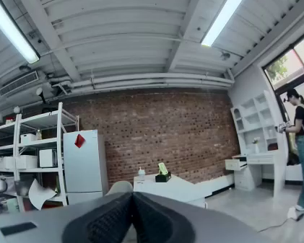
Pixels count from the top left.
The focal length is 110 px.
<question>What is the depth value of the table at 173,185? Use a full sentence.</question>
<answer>From where the picture was taken, the table at 173,185 is about 105 cm away.</answer>
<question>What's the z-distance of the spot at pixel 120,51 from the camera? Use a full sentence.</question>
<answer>The distance from the camera to the spot at pixel 120,51 is 181 cm.</answer>
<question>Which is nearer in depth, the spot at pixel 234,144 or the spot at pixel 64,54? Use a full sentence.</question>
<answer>Between the spot at pixel 64,54 and the spot at pixel 234,144, the nearer to the camera turns out to be the spot at pixel 64,54.</answer>
